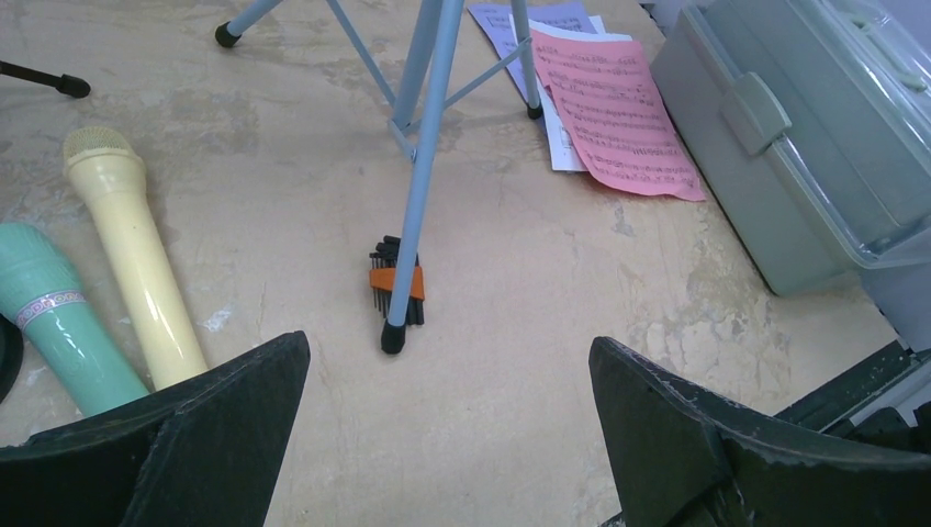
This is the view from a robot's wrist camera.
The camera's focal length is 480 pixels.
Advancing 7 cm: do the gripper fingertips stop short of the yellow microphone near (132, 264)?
yep

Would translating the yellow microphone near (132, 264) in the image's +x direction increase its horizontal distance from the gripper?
nope

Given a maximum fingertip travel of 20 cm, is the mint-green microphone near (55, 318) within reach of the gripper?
nope

